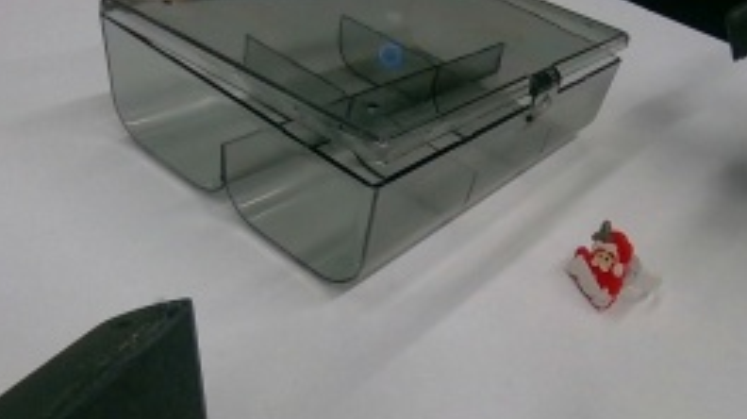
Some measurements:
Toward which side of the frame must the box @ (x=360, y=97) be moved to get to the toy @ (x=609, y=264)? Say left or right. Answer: Right.
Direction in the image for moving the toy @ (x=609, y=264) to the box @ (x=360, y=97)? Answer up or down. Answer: Up.
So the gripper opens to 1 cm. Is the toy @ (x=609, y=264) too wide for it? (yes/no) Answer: Yes.
